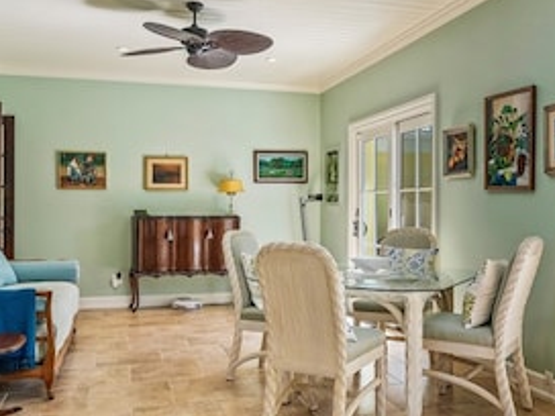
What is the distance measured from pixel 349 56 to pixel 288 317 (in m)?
3.70

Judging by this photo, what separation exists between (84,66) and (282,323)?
4473 millimetres

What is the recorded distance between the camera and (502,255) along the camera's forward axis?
380 centimetres

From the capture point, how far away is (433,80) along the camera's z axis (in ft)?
15.1

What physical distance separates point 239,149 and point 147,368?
11.2 feet

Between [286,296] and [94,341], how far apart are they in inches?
111

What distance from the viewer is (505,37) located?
374 cm

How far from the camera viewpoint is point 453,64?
434cm

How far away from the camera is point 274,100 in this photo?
709cm

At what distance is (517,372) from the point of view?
10.5 feet

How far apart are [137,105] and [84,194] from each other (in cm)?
117

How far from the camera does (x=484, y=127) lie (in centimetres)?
391

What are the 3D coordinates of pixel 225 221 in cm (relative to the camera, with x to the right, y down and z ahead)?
(-58, 15, 657)

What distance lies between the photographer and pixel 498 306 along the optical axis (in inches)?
116

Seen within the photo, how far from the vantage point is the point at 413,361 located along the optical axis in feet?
9.90

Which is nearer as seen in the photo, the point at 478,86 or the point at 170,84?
the point at 478,86

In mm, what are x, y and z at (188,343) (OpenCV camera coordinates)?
(-729, 1122, 4859)

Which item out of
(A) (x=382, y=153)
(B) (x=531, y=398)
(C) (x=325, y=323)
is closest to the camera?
(C) (x=325, y=323)

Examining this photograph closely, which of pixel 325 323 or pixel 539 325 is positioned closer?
pixel 325 323

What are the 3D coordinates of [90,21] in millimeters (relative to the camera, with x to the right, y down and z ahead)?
(-1488, -1497, 4681)

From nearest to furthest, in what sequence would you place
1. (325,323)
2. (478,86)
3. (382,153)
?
1. (325,323)
2. (478,86)
3. (382,153)

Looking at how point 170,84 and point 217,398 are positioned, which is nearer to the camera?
point 217,398

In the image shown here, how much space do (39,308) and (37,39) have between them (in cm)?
284
